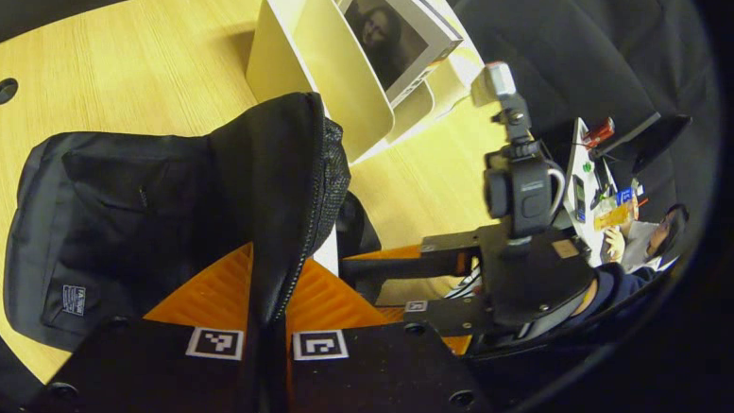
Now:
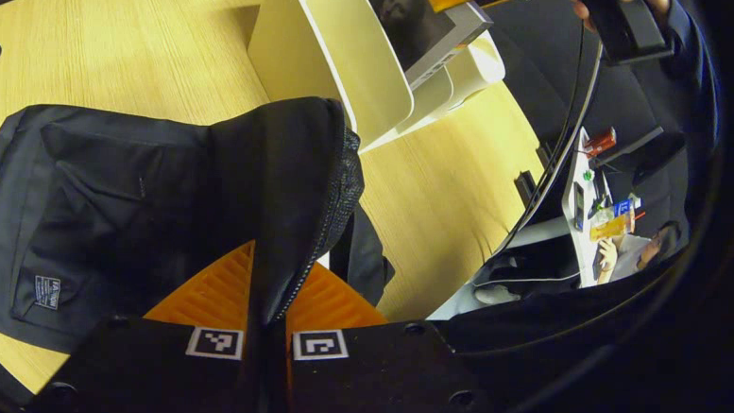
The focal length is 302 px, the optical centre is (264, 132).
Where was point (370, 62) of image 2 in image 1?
[356, 82]
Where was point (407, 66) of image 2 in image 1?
[388, 85]
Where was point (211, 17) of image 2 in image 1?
[210, 45]
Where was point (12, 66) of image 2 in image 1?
[30, 98]
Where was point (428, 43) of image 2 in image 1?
[405, 62]
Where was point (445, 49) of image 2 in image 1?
[421, 67]
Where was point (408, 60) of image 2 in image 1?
[389, 79]
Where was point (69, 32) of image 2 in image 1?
[79, 64]
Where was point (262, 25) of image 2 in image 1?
[257, 52]
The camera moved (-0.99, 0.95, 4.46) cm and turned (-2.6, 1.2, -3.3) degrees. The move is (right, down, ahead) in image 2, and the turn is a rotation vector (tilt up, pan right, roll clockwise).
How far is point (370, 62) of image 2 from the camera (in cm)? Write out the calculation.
Same point in image 1: (356, 82)
Lens distortion: too large to triangulate
Depth ~ 32.7 cm
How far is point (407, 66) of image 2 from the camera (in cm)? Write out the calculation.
Same point in image 1: (388, 85)
Lens distortion: too large to triangulate
Depth ~ 32.3 cm
